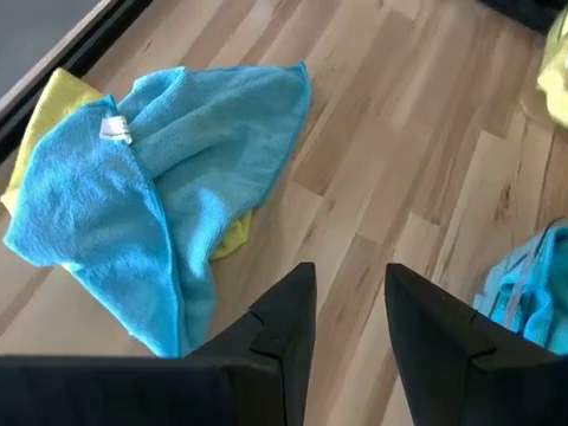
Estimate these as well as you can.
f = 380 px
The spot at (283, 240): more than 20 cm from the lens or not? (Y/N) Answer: Y.
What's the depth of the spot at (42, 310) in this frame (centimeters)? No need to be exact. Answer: 33 cm.
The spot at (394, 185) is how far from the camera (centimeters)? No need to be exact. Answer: 40 cm.
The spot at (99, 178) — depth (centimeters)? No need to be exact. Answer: 32 cm.
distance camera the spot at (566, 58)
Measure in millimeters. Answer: 420 mm.
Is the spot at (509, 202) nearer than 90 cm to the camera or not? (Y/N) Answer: Y.
